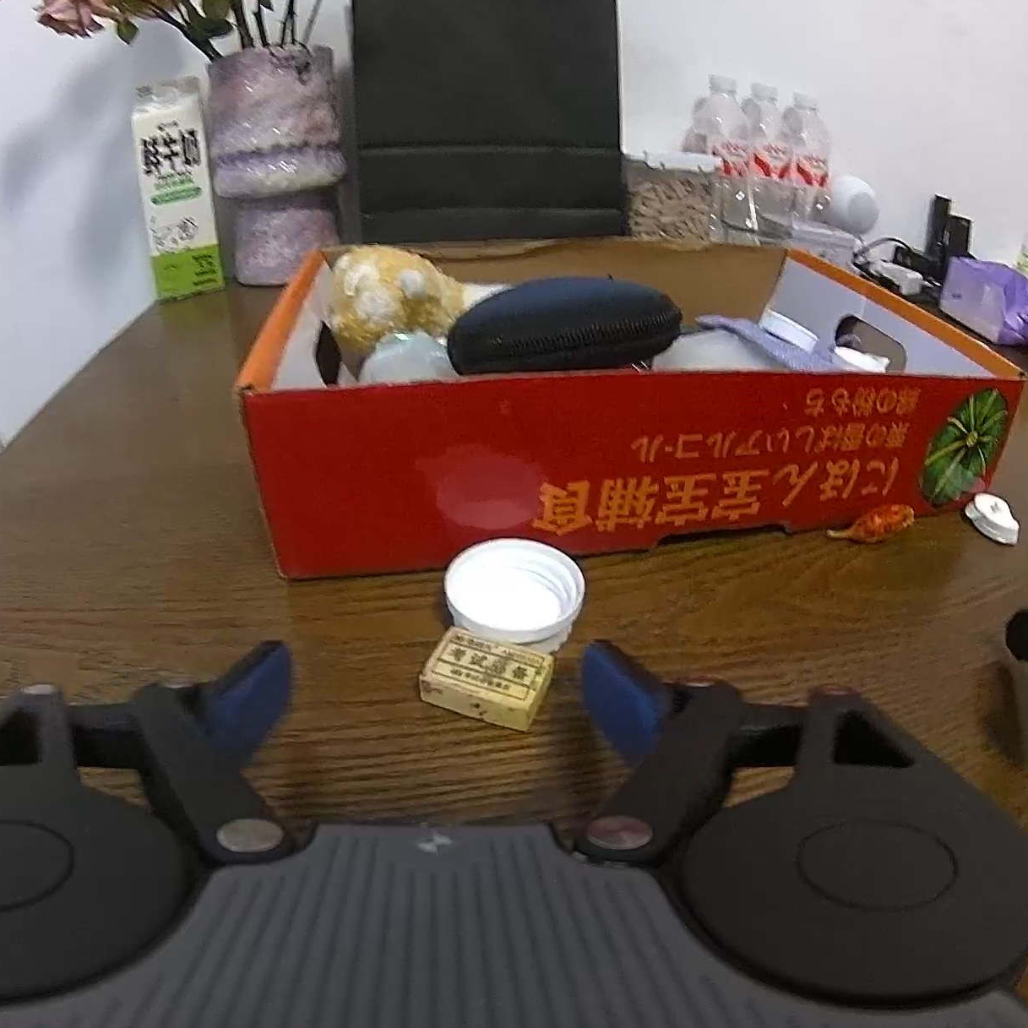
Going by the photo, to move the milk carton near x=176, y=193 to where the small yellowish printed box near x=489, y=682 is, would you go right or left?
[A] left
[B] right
B

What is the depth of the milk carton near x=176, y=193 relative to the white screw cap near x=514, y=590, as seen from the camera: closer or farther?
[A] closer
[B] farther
B

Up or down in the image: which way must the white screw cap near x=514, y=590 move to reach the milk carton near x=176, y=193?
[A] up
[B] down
A

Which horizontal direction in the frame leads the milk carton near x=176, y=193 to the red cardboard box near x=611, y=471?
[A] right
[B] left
A

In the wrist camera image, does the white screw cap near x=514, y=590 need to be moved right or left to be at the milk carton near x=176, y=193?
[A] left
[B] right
A

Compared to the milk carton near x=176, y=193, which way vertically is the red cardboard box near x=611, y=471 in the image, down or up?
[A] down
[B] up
A

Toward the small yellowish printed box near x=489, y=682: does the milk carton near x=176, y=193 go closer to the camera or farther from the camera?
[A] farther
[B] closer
B

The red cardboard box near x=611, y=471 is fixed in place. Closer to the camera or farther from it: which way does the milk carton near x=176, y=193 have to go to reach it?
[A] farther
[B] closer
B

